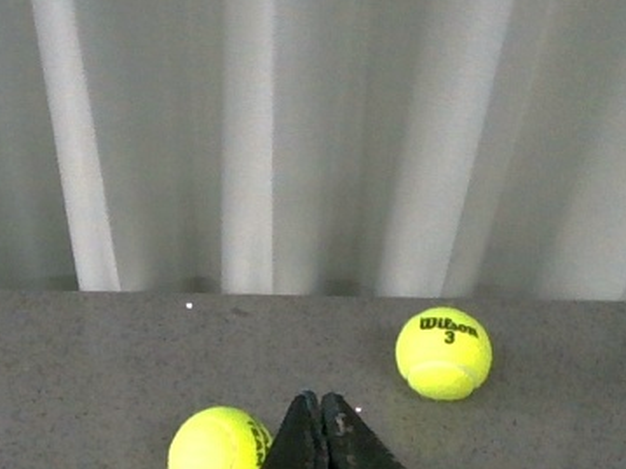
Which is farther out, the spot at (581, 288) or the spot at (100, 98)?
the spot at (581, 288)
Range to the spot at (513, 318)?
64.3 cm
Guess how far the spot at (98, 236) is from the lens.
57.2 cm
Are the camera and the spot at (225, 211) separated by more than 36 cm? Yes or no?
yes
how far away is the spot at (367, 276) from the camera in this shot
64.9 cm
